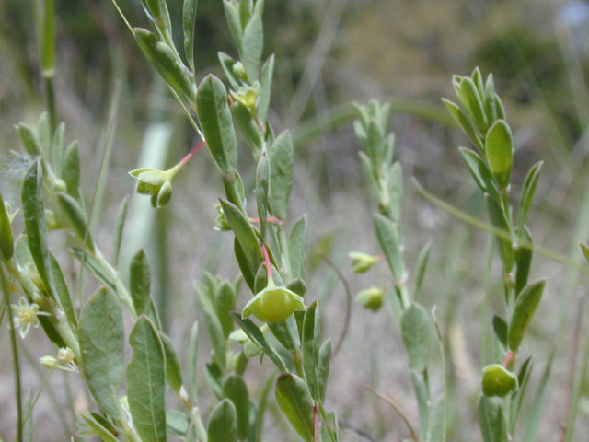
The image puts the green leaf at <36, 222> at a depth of 103 mm.
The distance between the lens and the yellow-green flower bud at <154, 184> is 121 mm.
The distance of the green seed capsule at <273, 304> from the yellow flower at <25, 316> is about 32 mm.
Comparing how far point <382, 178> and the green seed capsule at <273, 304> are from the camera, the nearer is the green seed capsule at <273, 304>.
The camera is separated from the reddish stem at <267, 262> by 104 mm.
